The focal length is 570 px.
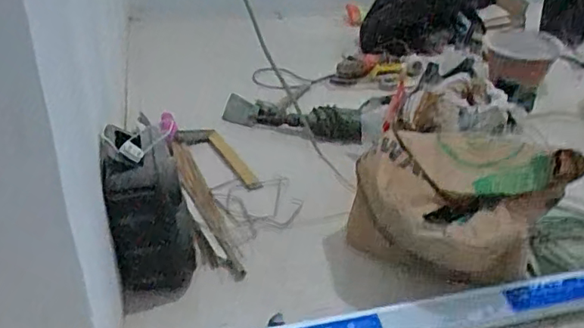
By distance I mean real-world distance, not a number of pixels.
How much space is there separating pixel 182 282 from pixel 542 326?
657 millimetres

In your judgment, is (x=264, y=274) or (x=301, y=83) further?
(x=301, y=83)

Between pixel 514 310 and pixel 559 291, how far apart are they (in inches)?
3.58

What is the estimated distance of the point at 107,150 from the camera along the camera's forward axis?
3.129 ft

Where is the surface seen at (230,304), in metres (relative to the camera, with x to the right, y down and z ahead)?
(-0.132, 0.301, 1.221)

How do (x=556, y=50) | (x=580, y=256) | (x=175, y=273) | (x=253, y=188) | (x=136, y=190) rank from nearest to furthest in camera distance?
(x=136, y=190)
(x=175, y=273)
(x=580, y=256)
(x=253, y=188)
(x=556, y=50)

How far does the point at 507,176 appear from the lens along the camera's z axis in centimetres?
97.4

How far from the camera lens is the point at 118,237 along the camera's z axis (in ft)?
3.302

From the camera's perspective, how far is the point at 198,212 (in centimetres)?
129.1

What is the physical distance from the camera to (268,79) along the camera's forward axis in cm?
163.3

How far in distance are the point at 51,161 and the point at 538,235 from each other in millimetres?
988

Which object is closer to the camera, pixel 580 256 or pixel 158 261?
pixel 158 261

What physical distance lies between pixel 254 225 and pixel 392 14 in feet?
3.873

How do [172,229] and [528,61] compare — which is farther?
[528,61]

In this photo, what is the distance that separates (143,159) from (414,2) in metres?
1.352

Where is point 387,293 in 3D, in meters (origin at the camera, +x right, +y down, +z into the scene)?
(0.191, 0.259, 1.136)

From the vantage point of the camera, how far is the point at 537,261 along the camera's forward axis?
1184 millimetres

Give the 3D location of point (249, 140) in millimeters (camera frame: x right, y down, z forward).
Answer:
(-118, -66, 1567)

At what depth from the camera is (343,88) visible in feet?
5.819

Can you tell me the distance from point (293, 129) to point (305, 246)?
1.350 ft

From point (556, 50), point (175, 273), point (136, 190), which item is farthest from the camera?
point (556, 50)

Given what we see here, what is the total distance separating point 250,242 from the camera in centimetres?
125.1

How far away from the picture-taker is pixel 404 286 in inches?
44.47
